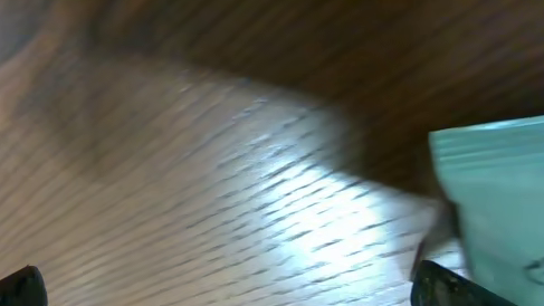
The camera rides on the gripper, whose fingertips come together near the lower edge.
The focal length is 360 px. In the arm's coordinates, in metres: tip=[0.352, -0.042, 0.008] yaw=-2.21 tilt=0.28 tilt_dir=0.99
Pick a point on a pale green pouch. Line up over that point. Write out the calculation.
Pale green pouch: at (507, 162)
Going straight down, the gripper lands at: (239, 250)
Offset right in the picture ≈ 0.058 m
Offset up in the picture ≈ 0.041 m
Picture right, in the arm's axes = (cos(yaw), sin(yaw)) = (cos(-2.21), sin(-2.21)) = (-0.597, -0.803)
Picture up, in the arm's axes = (-sin(yaw), cos(yaw)) = (0.803, -0.597)
Move = offset right × picture right + offset up × picture up = 0.058 × (-0.597, -0.803) + 0.041 × (0.803, -0.597) = (-0.002, -0.071) m
New position = tip + move = (0.352, -0.042) + (-0.002, -0.071) = (0.350, -0.113) m
Distance to move = √((-0.002)² + (-0.071)²) = 0.071 m
Lined up to begin with (within 0.02 m)? 0.071 ≥ 0.02, so no
